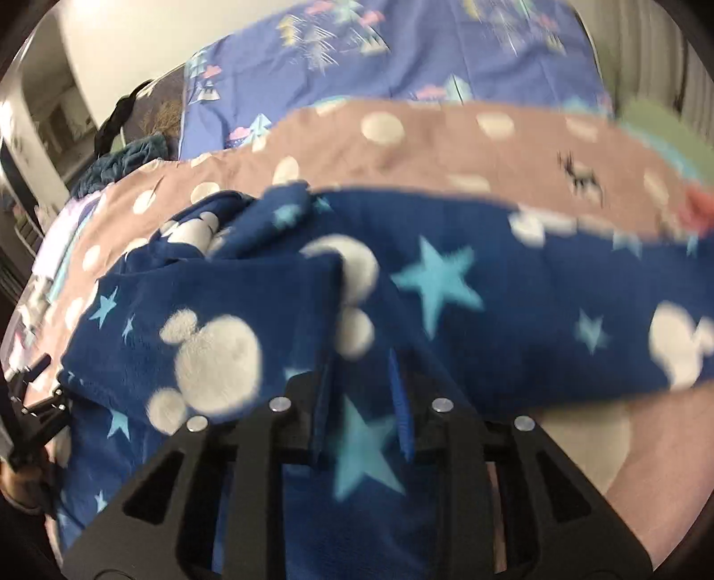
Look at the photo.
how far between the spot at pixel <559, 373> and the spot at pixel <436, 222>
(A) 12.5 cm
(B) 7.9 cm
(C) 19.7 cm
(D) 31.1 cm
(A) 12.5 cm

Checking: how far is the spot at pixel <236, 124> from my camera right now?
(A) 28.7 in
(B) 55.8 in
(A) 28.7 in

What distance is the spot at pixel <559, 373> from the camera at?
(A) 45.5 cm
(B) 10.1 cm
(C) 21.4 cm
(B) 10.1 cm

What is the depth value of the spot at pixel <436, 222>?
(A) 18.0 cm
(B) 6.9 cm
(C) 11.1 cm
(A) 18.0 cm

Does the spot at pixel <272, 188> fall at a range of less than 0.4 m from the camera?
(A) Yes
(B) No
(A) Yes

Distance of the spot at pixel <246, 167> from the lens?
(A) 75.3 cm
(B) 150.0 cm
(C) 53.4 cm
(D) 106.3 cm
(C) 53.4 cm

